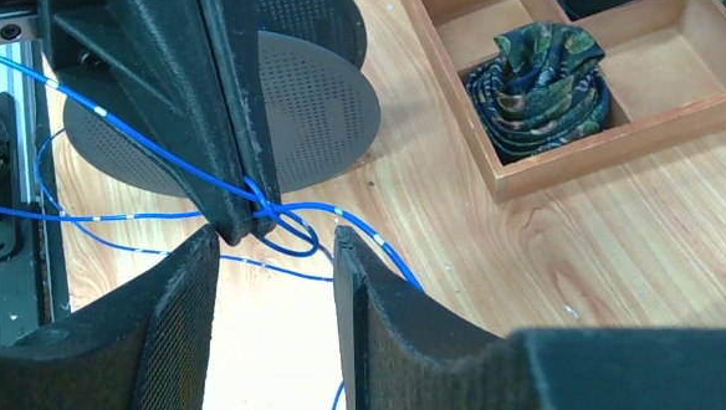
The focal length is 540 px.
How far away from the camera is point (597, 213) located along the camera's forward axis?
379 mm

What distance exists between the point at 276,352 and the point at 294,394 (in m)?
0.031

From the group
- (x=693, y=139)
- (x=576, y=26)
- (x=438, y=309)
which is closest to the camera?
(x=438, y=309)

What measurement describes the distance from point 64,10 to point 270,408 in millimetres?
307

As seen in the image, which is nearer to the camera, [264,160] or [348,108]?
[264,160]

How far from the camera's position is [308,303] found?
39.4 cm

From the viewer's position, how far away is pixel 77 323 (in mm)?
77

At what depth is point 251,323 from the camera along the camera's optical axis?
39.6 cm

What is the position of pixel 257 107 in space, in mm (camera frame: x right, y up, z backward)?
(-28, 26, -137)

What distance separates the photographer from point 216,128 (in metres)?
0.130

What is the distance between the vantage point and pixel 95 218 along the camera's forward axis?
1.493 ft

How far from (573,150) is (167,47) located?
0.948 ft

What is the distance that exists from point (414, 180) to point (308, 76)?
0.484 feet

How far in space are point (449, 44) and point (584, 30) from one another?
0.120 meters

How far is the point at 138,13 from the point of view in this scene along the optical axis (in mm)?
115

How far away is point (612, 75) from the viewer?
16.12 inches

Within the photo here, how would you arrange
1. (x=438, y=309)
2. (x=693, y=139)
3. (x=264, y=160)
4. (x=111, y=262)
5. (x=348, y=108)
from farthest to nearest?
(x=111, y=262) > (x=693, y=139) > (x=348, y=108) > (x=264, y=160) > (x=438, y=309)

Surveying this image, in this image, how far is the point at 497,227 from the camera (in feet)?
1.273

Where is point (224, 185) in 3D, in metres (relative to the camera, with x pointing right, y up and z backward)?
(-0.036, 0.005, -0.135)

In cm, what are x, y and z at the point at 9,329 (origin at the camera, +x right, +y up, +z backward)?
(-30.3, -10.8, -43.2)

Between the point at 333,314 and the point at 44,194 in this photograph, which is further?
the point at 44,194

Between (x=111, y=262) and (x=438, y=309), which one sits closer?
(x=438, y=309)

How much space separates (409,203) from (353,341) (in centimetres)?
31.0
